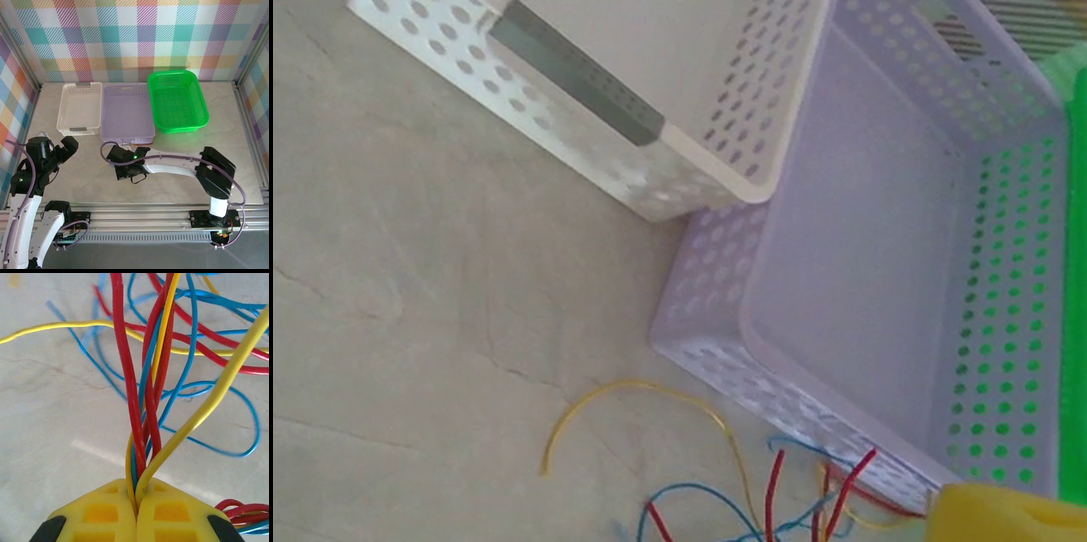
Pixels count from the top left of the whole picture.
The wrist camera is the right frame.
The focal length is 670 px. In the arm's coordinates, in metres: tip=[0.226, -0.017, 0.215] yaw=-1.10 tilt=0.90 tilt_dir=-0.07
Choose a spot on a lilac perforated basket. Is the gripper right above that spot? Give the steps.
Lilac perforated basket: at (766, 370)
Where the gripper would land: (302, 482)
Error right in the image ≈ 0.167 m
Error up in the image ≈ 0.044 m
Image right, in the arm's axes = (cos(yaw), sin(yaw)) = (cos(-1.10), sin(-1.10)) = (0.454, -0.891)
Image up, in the arm's axes = (-sin(yaw), cos(yaw)) = (0.891, 0.454)
Move = error right · image right + error up · image up = 0.167 · (0.454, -0.891) + 0.044 · (0.891, 0.454) = (0.115, -0.129) m
New position = tip + move = (0.226, -0.017) + (0.115, -0.129) = (0.341, -0.146) m
Distance to move = √(0.115² + (-0.129)²) = 0.173 m
Lined up (within 0.02 m)? 0.173 ≥ 0.02, so no
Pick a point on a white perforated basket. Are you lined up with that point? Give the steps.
White perforated basket: at (562, 111)
Where the gripper would land: (302, 482)
Error right in the image ≈ 0.083 m
Error up in the image ≈ 0.155 m
Image right, in the arm's axes = (cos(yaw), sin(yaw)) = (cos(-1.10), sin(-1.10)) = (0.454, -0.891)
Image up, in the arm's axes = (-sin(yaw), cos(yaw)) = (0.891, 0.454)
Move = error right · image right + error up · image up = 0.083 · (0.454, -0.891) + 0.155 · (0.891, 0.454) = (0.176, -0.004) m
New position = tip + move = (0.226, -0.017) + (0.176, -0.004) = (0.402, -0.021) m
Distance to move = √(0.176² + (-0.004)²) = 0.176 m
Lined up (within 0.02 m)? 0.176 ≥ 0.02, so no
